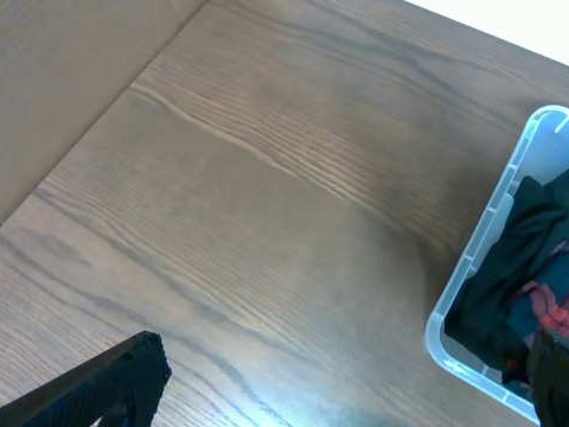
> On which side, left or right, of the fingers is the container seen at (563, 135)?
right
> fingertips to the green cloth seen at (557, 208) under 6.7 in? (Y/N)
N.
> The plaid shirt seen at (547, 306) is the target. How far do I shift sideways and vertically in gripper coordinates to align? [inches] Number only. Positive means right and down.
[+6.9, +5.4]
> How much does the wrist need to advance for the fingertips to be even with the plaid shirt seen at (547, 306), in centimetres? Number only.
18.3
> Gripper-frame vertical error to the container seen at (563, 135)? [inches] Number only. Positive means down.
+1.1
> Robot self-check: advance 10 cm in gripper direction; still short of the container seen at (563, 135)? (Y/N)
Y.
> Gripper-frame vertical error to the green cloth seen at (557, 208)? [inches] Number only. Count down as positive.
+3.1
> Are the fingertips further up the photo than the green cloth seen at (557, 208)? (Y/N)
N.
